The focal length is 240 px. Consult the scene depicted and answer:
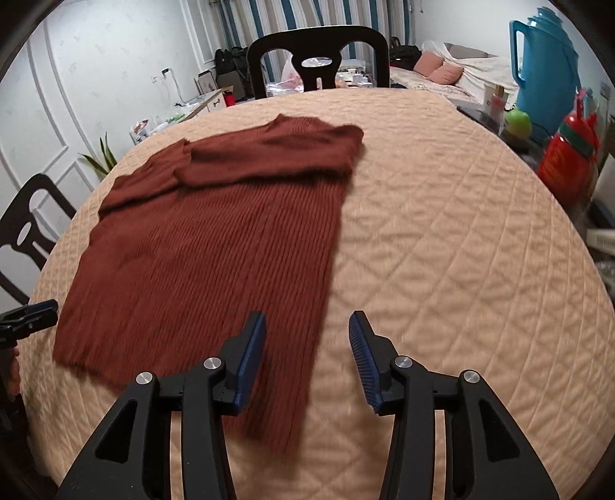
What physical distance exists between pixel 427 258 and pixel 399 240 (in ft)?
0.083

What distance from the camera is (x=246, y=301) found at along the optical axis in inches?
5.78

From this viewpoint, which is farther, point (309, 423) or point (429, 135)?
point (429, 135)

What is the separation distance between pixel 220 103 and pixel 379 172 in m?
2.967

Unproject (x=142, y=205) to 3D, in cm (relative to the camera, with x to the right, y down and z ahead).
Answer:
(-21.2, -6.9, 24.7)

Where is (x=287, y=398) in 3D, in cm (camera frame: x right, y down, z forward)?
(-1.0, 7.5, 11.2)

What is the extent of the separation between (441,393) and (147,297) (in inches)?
8.07

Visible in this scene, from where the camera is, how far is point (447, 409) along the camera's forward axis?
6.1 cm

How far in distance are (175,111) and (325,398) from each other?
2507 millimetres

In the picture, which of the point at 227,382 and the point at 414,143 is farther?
the point at 414,143

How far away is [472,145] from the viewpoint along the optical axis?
24.2 cm

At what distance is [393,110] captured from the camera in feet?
1.075

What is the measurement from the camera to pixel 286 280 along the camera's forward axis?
0.153 m

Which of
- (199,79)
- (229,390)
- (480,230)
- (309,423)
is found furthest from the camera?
(199,79)

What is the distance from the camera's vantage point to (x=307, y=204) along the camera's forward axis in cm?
19.2

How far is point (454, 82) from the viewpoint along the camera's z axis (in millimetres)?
1530

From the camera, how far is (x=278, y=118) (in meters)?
0.309

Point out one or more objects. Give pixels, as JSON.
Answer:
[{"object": "blue thermos jug", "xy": [546, 65]}, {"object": "red bottle", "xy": [565, 162]}]
